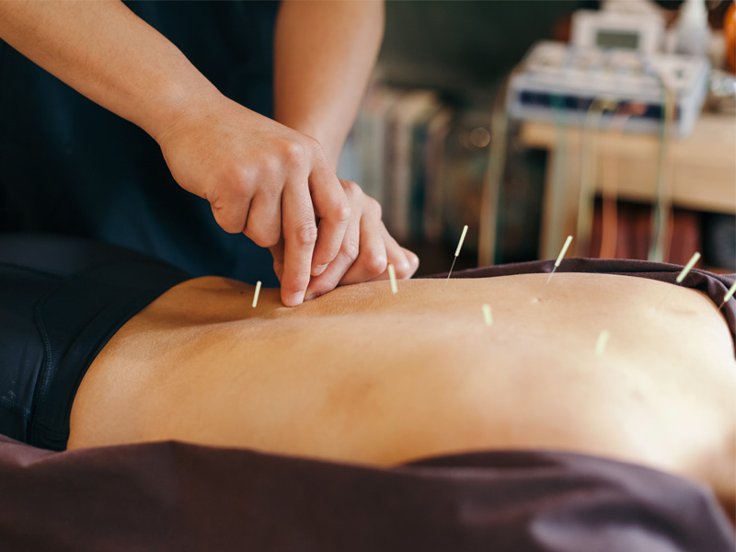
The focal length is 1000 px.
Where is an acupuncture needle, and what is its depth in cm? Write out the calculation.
Location: (557, 264)
Edges: (537, 300), (570, 235)
Apparent size = √((570 − 537)² + (300 − 235)²) = 73 px
True size ≈ 4.5 cm
Distance = focal length × true size ÷ apparent size = 1000 × 4.5 ÷ 73 = 61.6 cm
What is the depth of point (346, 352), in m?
0.555
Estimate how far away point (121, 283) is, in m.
0.680
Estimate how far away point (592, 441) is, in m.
0.483
